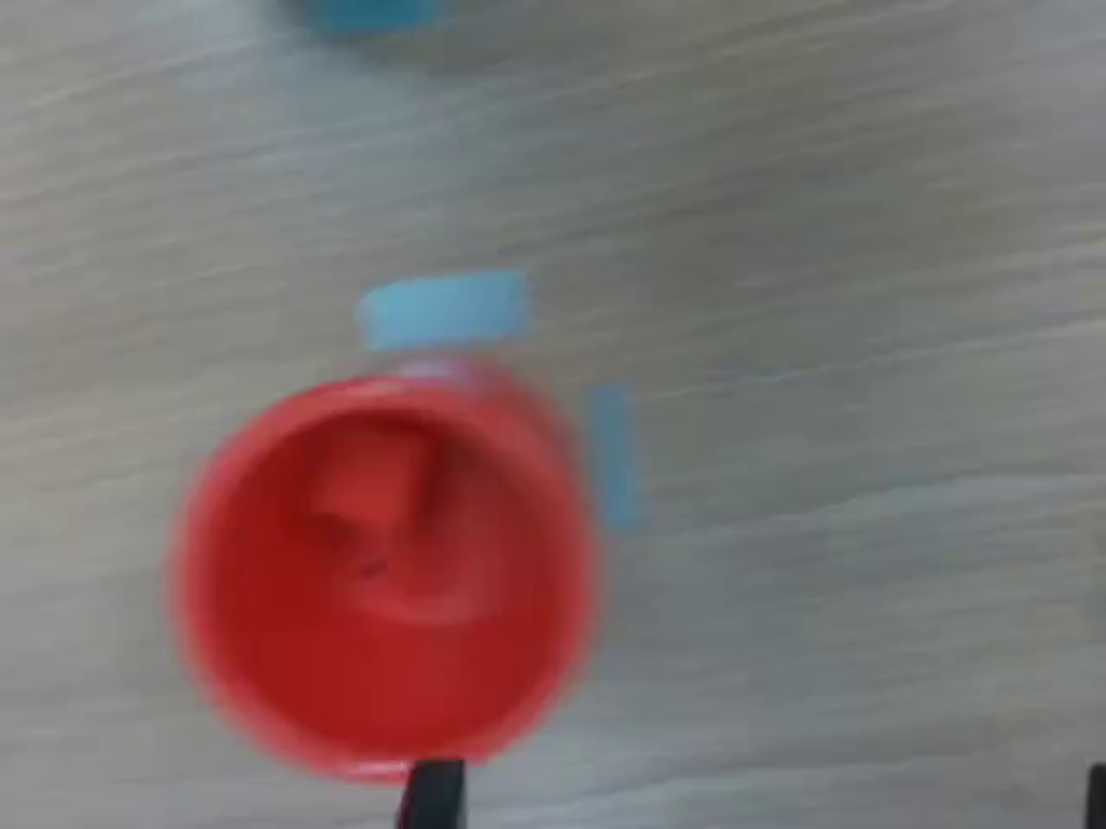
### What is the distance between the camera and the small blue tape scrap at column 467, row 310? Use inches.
That's 12 inches.

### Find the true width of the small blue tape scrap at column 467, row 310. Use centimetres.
I'd say 2 centimetres.

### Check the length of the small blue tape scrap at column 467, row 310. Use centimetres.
I'd put the small blue tape scrap at column 467, row 310 at 5 centimetres.

